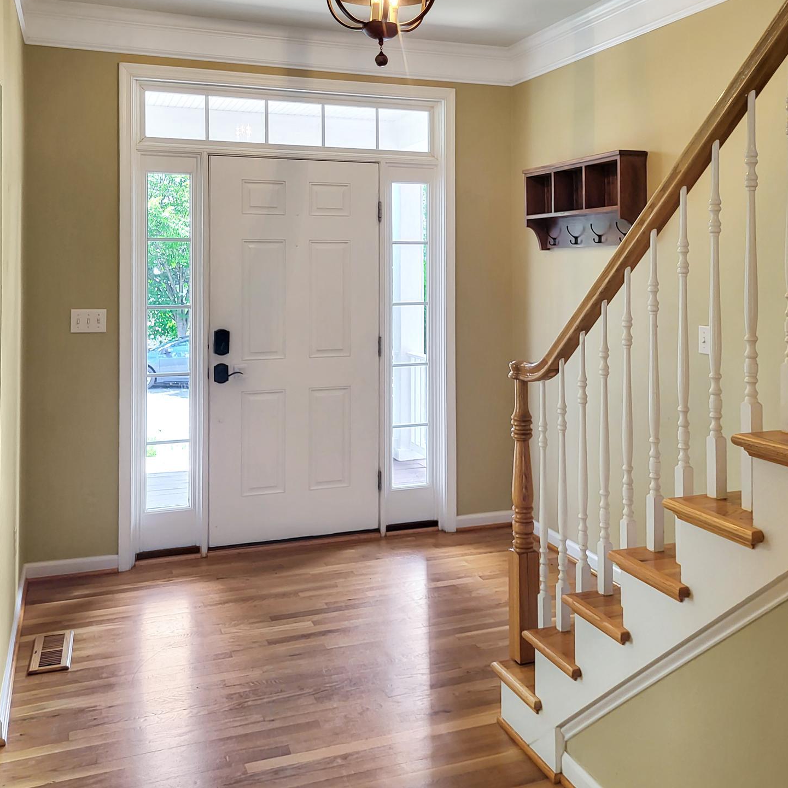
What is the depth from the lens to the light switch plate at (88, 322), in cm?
411.6
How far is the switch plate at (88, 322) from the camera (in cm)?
411.6
